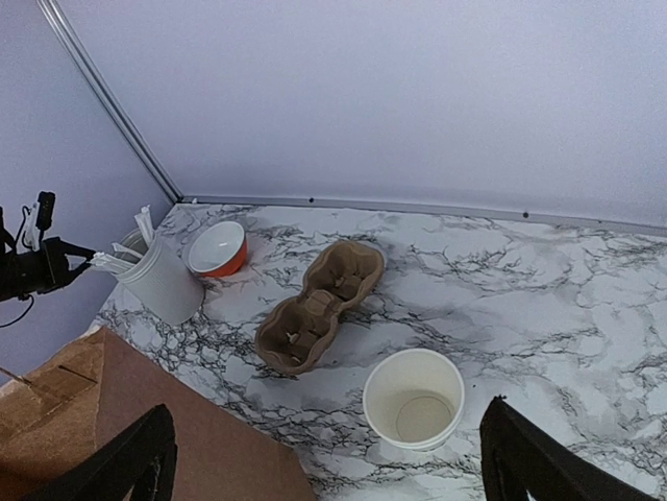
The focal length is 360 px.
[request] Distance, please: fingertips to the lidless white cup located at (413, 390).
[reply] 298 mm
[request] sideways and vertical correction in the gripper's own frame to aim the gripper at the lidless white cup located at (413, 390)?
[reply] 95 mm right; 207 mm down
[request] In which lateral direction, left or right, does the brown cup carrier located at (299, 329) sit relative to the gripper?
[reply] left
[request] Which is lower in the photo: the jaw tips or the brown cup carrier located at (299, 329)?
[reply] the jaw tips
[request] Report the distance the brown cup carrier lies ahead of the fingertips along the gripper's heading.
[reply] 342 mm
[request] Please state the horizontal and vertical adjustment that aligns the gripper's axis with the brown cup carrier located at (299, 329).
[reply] 35 mm left; 239 mm down
